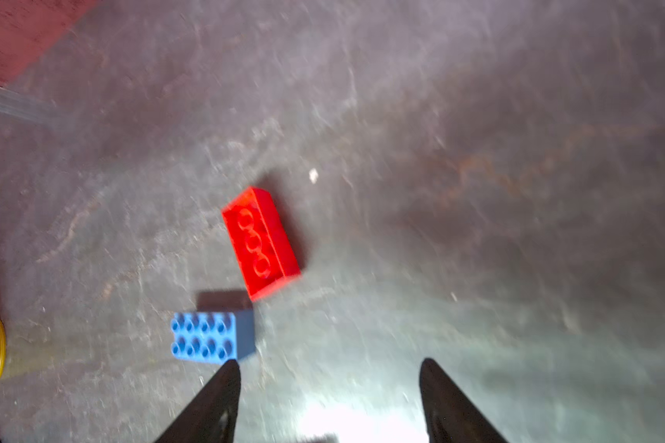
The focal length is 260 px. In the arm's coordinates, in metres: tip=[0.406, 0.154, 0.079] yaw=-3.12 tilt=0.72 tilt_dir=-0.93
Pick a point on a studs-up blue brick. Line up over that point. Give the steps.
Studs-up blue brick: pixel (213, 336)
Where the gripper would land: (382, 330)
Gap right in the image ≈ -0.117 m
Gap up in the image ≈ -0.013 m
Image right, in the arm's axes = (cos(yaw), sin(yaw)) = (cos(-3.12), sin(-3.12)) = (-1.000, -0.022)
Image up, in the arm's axes = (-sin(yaw), cos(yaw)) = (0.022, -1.000)
Move = gap right × image right + gap up × image up = -0.117 × (-1.000, -0.022) + (-0.013) × (0.022, -1.000) = (0.117, 0.016) m
Target = tip + move = (0.406, 0.154) + (0.117, 0.016) = (0.523, 0.170) m
Length of the move = √(0.117² + 0.016²) = 0.118 m
Lined up before the move (within 0.02 m)? 0.118 ≥ 0.02, so no
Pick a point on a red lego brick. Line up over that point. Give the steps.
Red lego brick: pixel (265, 255)
Where the gripper would land: (382, 330)
Gap right in the image ≈ -0.070 m
Gap up in the image ≈ 0.041 m
Image right, in the arm's axes = (cos(yaw), sin(yaw)) = (cos(-3.12), sin(-3.12)) = (-1.000, -0.022)
Image up, in the arm's axes = (-sin(yaw), cos(yaw)) = (0.022, -1.000)
Move = gap right × image right + gap up × image up = -0.070 × (-1.000, -0.022) + 0.041 × (0.022, -1.000) = (0.071, -0.039) m
Target = tip + move = (0.406, 0.154) + (0.071, -0.039) = (0.477, 0.115) m
Length of the move = √(0.071² + (-0.039)²) = 0.081 m
Lined up before the move (within 0.02 m)? 0.081 ≥ 0.02, so no
